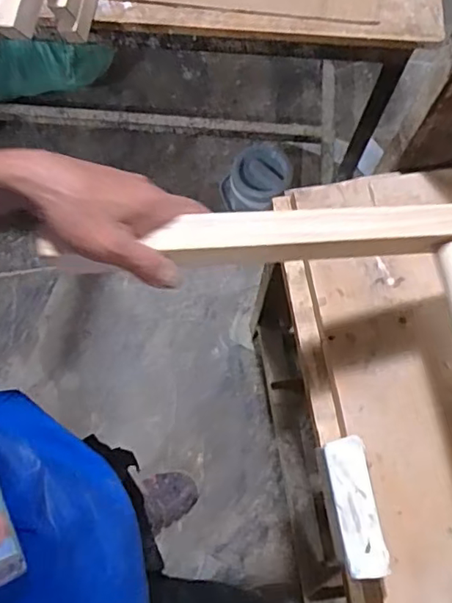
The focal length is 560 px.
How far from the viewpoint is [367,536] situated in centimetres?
55.9

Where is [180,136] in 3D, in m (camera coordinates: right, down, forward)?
(-0.139, -0.507, 1.657)

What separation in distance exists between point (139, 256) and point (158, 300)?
119.6 centimetres

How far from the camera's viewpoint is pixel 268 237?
46.4cm

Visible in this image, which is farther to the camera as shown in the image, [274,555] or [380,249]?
[274,555]

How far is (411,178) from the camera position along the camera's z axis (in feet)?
2.360

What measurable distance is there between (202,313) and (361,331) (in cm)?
95.7

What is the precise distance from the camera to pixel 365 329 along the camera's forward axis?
2.158 ft

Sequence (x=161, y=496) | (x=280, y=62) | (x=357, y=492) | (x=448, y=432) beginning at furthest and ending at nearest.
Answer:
(x=280, y=62)
(x=161, y=496)
(x=448, y=432)
(x=357, y=492)

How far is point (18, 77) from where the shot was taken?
1608mm

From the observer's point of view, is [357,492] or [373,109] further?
[373,109]

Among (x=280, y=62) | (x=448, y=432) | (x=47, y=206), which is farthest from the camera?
(x=280, y=62)

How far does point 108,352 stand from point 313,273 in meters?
0.966

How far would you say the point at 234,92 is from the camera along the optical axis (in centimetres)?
179.0

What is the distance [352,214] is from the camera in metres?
0.489

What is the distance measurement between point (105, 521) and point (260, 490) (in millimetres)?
1025

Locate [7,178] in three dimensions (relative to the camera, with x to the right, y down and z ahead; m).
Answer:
(-0.156, -0.088, 0.385)

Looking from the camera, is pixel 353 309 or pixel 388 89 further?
pixel 388 89

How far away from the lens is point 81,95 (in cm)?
177.1

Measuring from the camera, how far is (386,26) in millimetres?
880

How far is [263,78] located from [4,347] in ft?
3.778

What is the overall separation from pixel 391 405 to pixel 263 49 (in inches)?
24.40

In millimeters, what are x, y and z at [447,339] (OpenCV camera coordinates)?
(248, 41, 646)
